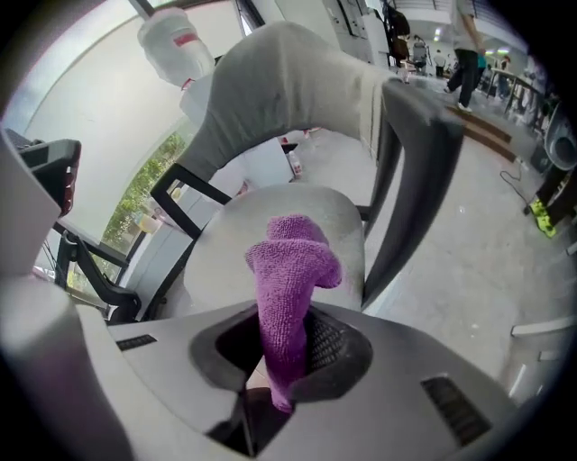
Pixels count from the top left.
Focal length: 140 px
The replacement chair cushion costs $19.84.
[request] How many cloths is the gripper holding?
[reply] The gripper is holding one cloth.
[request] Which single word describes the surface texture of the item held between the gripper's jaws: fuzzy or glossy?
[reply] Fuzzy
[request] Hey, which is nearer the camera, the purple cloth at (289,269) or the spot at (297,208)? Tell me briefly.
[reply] The purple cloth is nearer the lens.
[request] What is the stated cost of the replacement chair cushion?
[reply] $19.84
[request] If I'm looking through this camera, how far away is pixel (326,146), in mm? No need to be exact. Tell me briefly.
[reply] Its depth is about 1136 mm.
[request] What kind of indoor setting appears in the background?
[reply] A busy workspace or lab
